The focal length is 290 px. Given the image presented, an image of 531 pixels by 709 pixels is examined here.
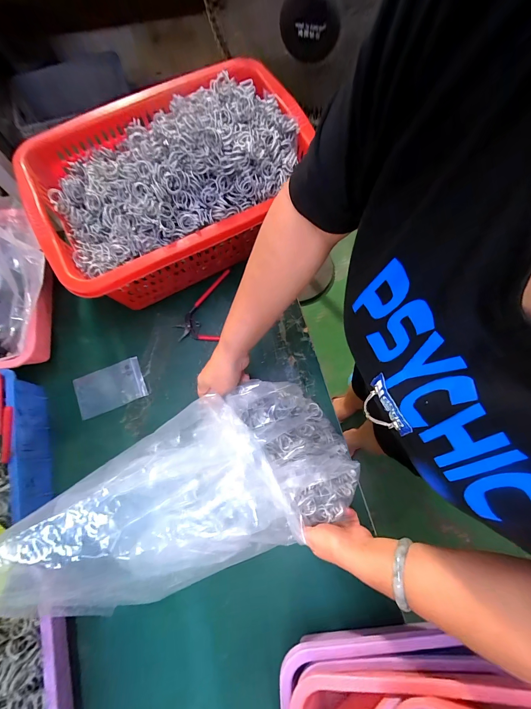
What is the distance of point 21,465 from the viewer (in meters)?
0.434

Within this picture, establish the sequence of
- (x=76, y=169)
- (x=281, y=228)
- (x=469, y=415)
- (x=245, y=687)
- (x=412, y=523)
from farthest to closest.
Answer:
(x=412, y=523), (x=76, y=169), (x=245, y=687), (x=281, y=228), (x=469, y=415)

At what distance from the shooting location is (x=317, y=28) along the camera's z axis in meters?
0.523

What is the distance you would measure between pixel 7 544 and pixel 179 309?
420 mm

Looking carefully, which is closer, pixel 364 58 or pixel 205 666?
pixel 364 58

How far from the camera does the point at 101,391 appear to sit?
528 mm

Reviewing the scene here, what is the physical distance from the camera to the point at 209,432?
0.385m

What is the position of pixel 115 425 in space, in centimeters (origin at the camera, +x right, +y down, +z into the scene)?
(-26.6, 12.9, 50.9)

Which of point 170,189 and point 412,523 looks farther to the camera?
point 412,523

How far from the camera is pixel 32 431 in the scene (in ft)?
1.551

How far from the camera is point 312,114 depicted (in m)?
0.745

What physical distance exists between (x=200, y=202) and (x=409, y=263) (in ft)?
1.195

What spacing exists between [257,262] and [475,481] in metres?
0.297

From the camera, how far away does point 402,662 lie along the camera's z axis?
0.317m

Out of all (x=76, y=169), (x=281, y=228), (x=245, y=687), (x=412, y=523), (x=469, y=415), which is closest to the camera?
(x=469, y=415)

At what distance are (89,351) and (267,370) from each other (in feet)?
1.103

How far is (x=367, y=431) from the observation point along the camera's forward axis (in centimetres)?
97.0

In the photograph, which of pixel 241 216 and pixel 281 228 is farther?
pixel 241 216

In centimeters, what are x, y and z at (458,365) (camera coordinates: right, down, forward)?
(12.9, 0.9, 18.9)

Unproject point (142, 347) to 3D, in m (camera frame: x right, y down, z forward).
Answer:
(-0.231, -0.008, 0.552)

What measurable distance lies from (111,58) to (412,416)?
203.4 centimetres

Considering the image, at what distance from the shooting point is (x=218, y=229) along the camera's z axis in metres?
0.448

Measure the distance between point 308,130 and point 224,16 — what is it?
124.5 cm
